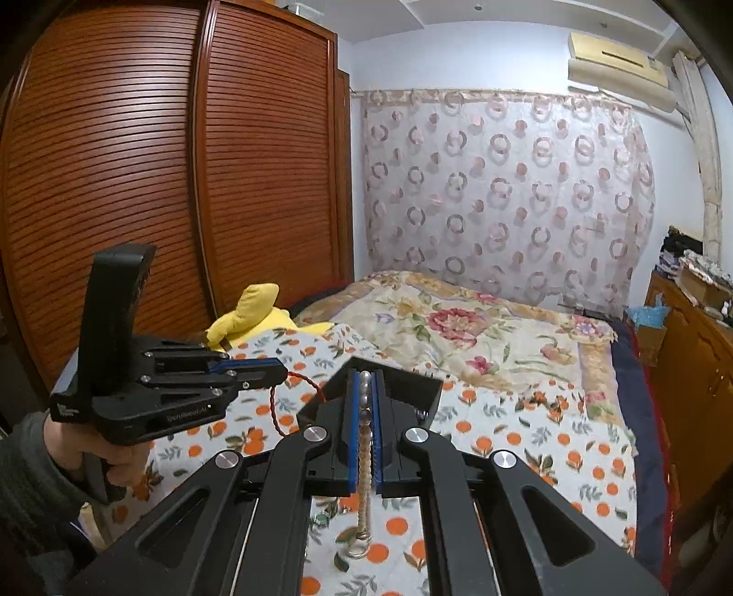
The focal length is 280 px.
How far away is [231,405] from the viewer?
0.362 metres

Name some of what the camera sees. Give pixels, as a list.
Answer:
- red cord bracelet (293, 404)

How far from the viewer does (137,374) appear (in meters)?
0.132

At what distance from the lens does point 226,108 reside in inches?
27.46

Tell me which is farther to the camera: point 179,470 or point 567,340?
point 567,340

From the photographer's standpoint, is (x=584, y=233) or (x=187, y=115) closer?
(x=187, y=115)

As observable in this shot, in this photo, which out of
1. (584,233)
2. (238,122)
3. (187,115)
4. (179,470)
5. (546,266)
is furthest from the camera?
(546,266)

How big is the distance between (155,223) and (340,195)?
953mm

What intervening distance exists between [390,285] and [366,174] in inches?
50.16

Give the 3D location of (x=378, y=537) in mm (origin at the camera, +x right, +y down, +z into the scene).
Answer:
(12, 214, 202)

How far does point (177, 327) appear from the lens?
80.7cm

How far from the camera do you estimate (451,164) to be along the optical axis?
5.931 ft

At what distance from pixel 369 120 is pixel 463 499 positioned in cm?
249.8

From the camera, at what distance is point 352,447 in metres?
0.077

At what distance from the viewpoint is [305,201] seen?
117.3cm

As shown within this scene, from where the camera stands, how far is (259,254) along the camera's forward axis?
3.350 ft

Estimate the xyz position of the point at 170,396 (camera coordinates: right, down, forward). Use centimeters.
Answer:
(-11.3, 5.1, 13.1)

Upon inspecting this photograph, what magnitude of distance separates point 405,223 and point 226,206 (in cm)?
159.6
